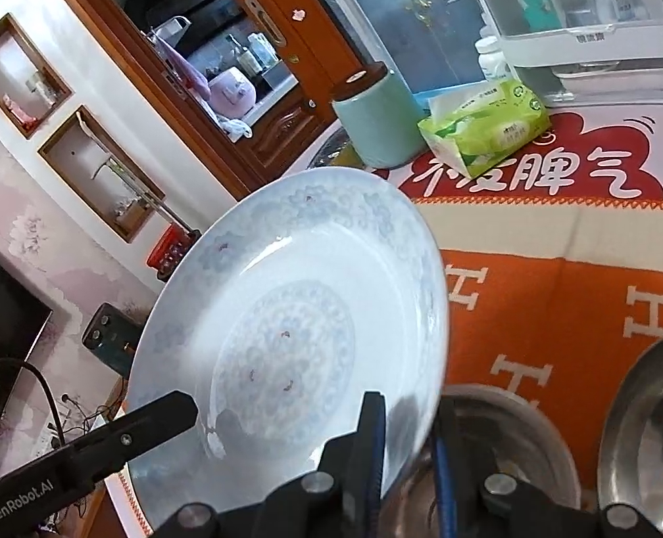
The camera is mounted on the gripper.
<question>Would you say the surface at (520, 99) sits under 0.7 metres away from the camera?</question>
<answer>yes</answer>
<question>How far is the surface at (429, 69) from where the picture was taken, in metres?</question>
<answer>Depth: 0.699 metres.</answer>
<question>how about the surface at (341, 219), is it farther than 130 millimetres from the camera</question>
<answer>yes</answer>
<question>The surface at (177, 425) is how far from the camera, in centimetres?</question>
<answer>16.8 centimetres, roughly.</answer>
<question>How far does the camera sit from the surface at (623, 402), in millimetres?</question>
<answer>Its depth is about 160 millimetres.</answer>
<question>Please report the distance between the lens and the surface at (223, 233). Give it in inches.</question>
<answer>It's 8.3 inches away.</answer>
